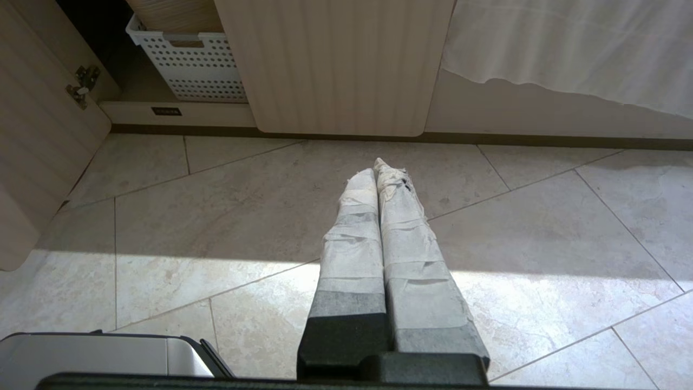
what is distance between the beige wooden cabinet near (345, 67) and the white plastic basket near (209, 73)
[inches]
13.7 inches

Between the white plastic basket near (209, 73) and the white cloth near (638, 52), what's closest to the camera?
the white cloth

